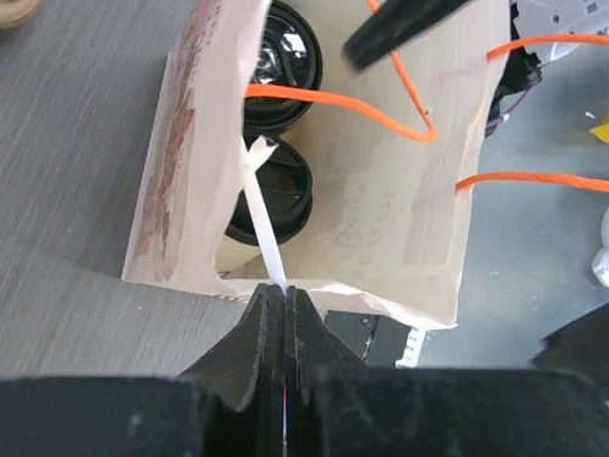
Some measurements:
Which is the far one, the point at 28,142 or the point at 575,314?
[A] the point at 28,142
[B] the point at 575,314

[B] the point at 575,314

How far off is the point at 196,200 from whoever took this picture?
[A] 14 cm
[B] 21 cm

[B] 21 cm

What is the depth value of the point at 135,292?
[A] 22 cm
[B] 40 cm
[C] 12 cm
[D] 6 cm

[B] 40 cm

